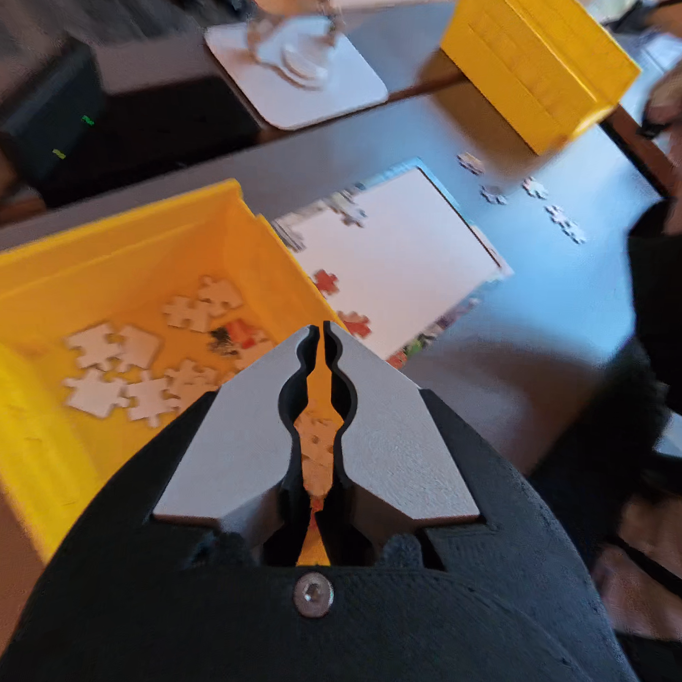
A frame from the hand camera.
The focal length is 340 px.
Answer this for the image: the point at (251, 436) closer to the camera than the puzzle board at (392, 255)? Yep.
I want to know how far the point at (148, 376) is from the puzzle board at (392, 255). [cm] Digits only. 30.8
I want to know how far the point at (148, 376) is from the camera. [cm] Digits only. 28.7
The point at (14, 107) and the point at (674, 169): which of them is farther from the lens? point at (674, 169)
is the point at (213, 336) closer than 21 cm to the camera Nope.
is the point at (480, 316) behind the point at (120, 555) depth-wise Yep.
